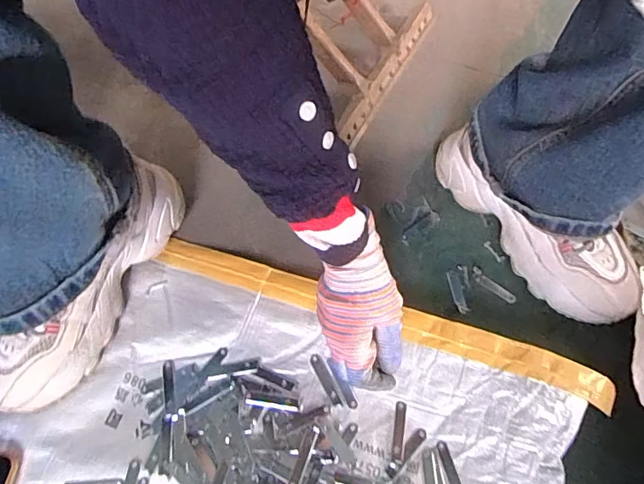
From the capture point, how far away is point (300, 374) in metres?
0.45

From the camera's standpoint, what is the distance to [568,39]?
377mm

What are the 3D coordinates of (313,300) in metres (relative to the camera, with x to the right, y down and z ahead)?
(-0.009, 0.059, 0.479)

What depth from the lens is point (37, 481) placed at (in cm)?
40.1

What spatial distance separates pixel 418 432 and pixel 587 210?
0.799ft

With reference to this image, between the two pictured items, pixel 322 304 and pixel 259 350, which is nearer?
pixel 322 304

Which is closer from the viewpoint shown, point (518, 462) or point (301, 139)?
point (301, 139)

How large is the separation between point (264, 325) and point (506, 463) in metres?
0.25

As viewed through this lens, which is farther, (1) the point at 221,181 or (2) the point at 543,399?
(1) the point at 221,181

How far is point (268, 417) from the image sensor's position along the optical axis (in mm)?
431

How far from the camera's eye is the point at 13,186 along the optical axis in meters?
0.27

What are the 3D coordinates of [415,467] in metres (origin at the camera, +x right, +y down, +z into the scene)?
(0.082, 0.199, 0.418)

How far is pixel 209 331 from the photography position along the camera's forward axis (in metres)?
0.47

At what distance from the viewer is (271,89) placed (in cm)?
27.0

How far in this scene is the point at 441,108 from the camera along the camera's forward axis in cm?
62.3

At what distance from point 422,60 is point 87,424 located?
0.59 m

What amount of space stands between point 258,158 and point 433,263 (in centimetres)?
27.7

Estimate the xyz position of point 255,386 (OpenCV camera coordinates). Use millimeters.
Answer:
(-63, 135, 444)

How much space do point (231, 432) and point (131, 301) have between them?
0.17m

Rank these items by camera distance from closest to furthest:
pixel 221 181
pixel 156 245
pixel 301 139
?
1. pixel 301 139
2. pixel 156 245
3. pixel 221 181

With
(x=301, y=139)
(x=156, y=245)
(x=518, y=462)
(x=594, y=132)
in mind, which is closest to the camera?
(x=301, y=139)

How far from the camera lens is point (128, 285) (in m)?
0.48

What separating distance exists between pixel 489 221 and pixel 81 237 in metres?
0.42
